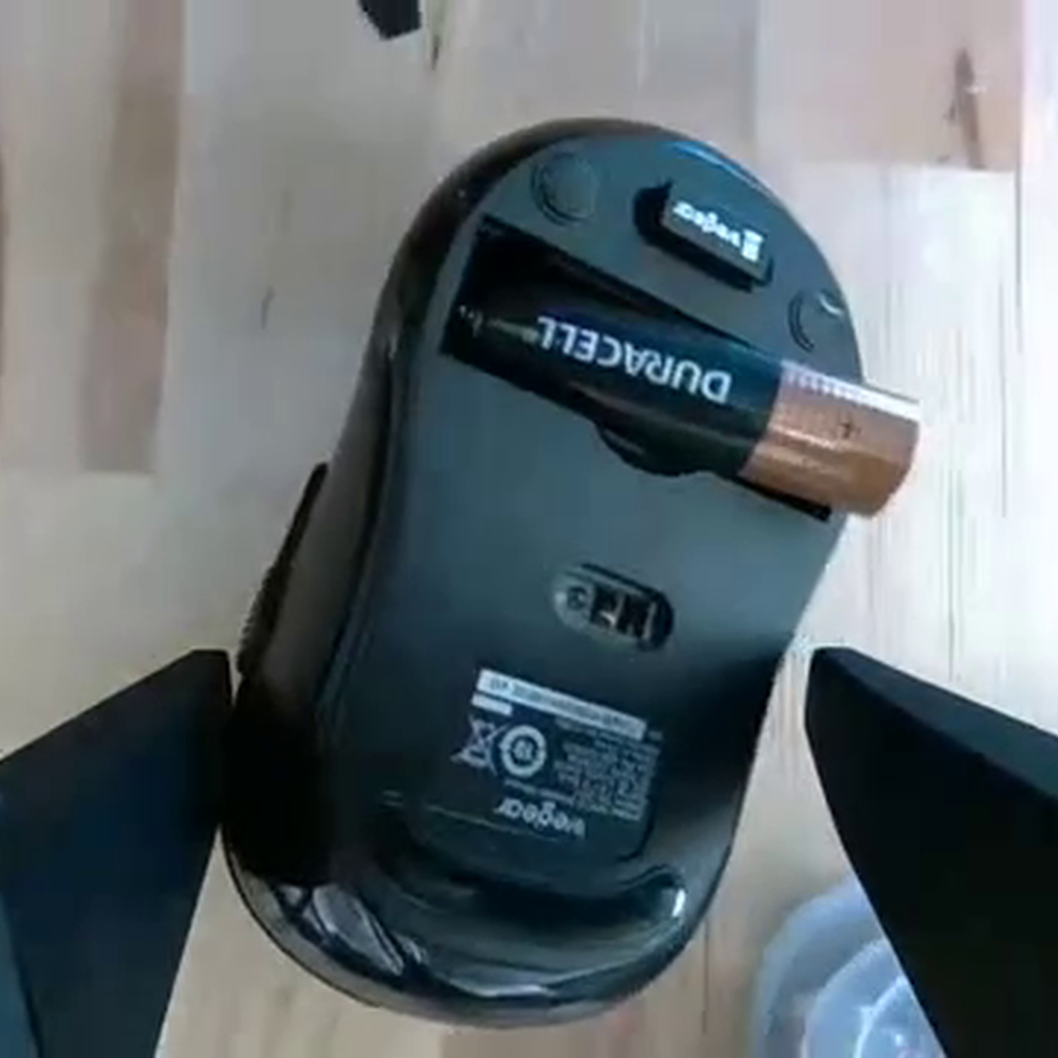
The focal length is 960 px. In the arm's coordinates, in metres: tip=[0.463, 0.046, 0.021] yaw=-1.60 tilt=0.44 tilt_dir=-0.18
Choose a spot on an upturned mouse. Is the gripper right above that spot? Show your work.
Upturned mouse: pixel (539, 559)
Going straight down, the gripper lands at: (540, 692)
Gap right in the picture ~ -0.003 m
Gap up in the picture ~ 0.014 m
Picture right, in the arm's axes = (cos(yaw), sin(yaw)) = (cos(-1.60), sin(-1.60)) = (-0.029, -1.000)
Picture up, in the arm's axes = (-sin(yaw), cos(yaw)) = (1.000, -0.029)
Move = gap right * picture right + gap up * picture up = -0.003 * (-0.029, -1.000) + 0.014 * (1.000, -0.029) = (0.014, 0.003) m
New position = tip + move = (0.463, 0.046) + (0.014, 0.003) = (0.477, 0.049) m
Length of the move = sqrt(0.014**2 + 0.003**2) = 0.014 m
Lined up (within 0.02 m)? 0.014 < 0.02, so yes
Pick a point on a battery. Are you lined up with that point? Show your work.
Battery: pixel (686, 377)
Going straight down, the gripper lands at: (540, 692)
Gap right in the picture ~ 0.011 m
Gap up in the picture ~ 0.032 m
Picture right, in the arm's axes = (cos(yaw), sin(yaw)) = (cos(-1.60), sin(-1.60)) = (-0.029, -1.000)
Picture up, in the arm's axes = (-sin(yaw), cos(yaw)) = (1.000, -0.029)
Move = gap right * picture right + gap up * picture up = 0.011 * (-0.029, -1.000) + 0.032 * (1.000, -0.029) = (0.032, -0.012) m
New position = tip + move = (0.463, 0.046) + (0.032, -0.012) = (0.495, 0.034) m
Length of the move = sqrt(0.032**2 + (-0.012)**2) = 0.034 m
Lined up (within 0.02 m)? 0.034 >= 0.02, so no
